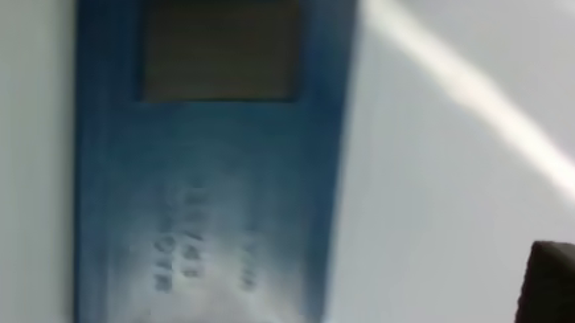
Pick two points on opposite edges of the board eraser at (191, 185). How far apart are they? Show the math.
True span ≈ 5.9 cm
Edge pixels: (75, 185), (336, 187)
Span in the image = sqrt((336 - 75)^2 + (187 - 185)^2) = 261 px
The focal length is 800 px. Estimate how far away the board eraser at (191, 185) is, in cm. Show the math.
Distance from the camera = focal length * true span / span in the image = 800 * 5.9 / 261 = 18.1 cm
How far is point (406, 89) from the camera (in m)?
0.189
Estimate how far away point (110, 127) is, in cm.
17.7
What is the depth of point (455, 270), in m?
0.201
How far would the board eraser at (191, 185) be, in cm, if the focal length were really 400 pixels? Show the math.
Distance from the camera = focal length * true span / span in the image = 400 * 5.9 / 261 = 9.0 cm
